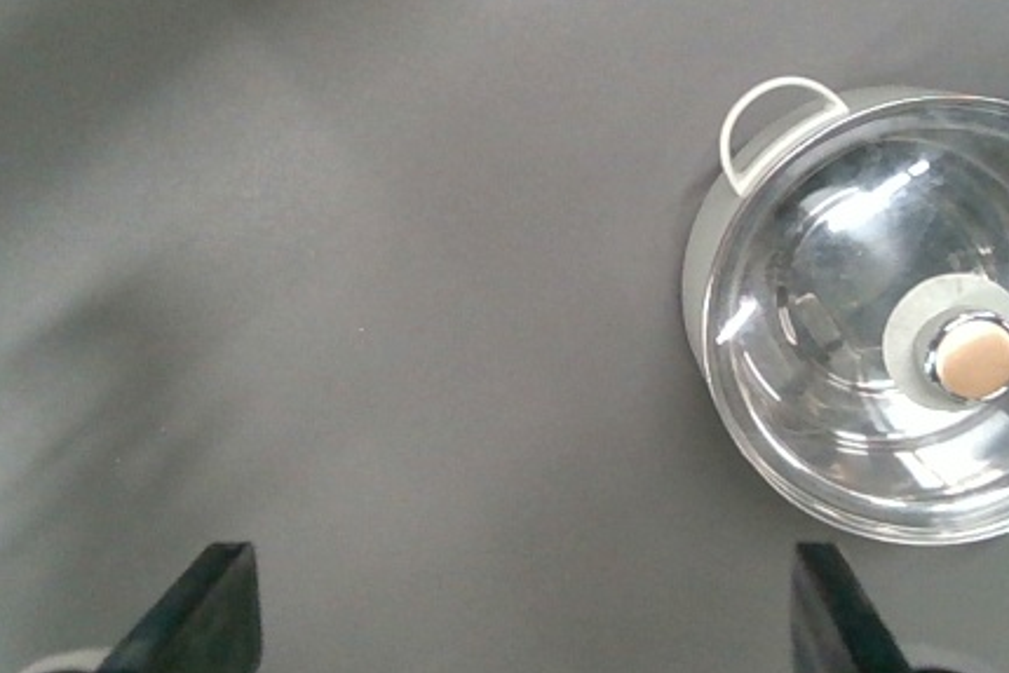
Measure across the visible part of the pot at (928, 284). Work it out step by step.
True size ≈ 23.3 cm
Edge pixels: (894, 539), (954, 95)
Size in pixels = √((954 - 894)² + (539 - 95)²) = 448 px
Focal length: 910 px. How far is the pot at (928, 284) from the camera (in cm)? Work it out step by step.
Distance = focal length · true size / size in pixels = 910 · 23.3 / 448 = 47.3 cm
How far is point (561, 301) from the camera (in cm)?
61.2
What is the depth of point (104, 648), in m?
0.670
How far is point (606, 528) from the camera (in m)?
0.637
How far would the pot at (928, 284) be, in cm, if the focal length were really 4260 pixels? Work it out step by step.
Distance = focal length · true size / size in pixels = 4260 · 23.3 / 448 = 221.6 cm
